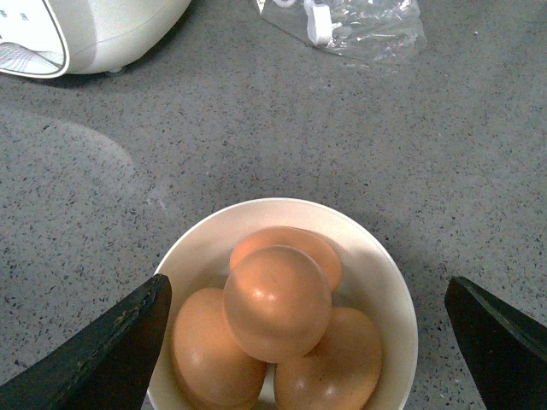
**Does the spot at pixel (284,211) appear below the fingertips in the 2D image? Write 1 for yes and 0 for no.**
0.

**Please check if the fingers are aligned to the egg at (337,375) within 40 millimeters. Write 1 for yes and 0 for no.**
0

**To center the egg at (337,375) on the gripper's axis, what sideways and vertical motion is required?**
It's 1.7 centimeters right and 5.4 centimeters down in the gripper's frame.

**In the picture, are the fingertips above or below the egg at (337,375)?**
The fingertips appear above the egg at (337,375) in the picture.

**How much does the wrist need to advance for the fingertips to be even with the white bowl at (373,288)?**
It's 4.6 centimeters.

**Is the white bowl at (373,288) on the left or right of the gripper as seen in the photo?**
My answer: right.

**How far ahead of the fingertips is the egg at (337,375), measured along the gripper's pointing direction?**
That'd be 0.7 centimeters.

